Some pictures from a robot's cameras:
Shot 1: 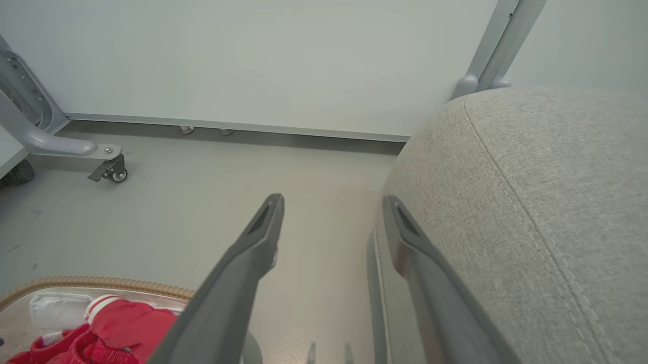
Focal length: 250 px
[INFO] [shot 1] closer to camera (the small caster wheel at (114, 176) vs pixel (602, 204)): Pixel (602, 204)
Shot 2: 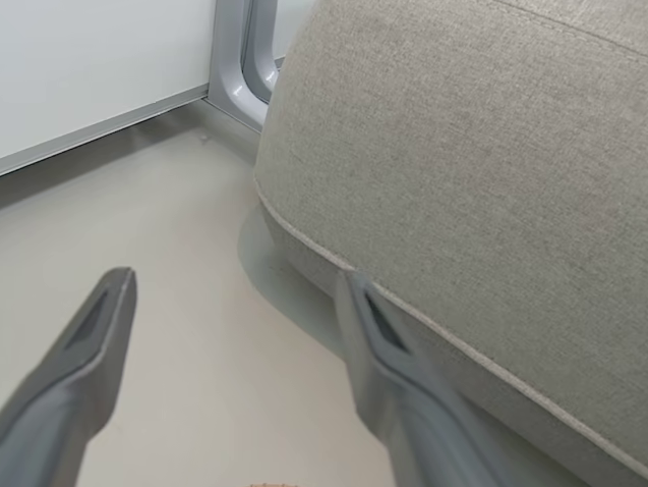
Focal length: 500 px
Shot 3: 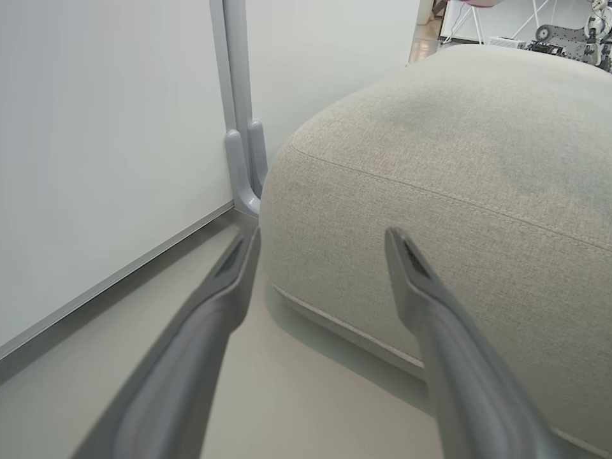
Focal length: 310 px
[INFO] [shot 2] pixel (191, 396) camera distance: 42.5 cm
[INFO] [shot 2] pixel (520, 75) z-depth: 31.3 cm
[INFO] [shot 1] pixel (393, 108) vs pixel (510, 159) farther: Pixel (393, 108)
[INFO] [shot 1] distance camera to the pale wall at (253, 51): 48.1 cm
